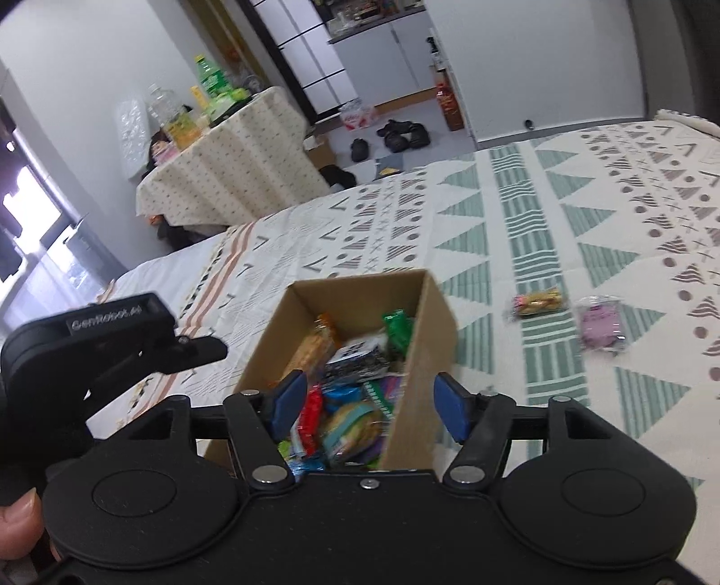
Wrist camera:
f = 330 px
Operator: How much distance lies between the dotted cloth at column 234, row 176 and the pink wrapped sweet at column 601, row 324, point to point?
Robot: 886 mm.
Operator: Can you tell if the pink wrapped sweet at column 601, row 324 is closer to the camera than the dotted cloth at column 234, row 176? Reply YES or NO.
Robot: YES.
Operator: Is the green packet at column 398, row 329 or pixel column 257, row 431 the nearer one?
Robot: Pixel column 257, row 431.
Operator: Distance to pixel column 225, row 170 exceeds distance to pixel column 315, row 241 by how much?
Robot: 203 mm.
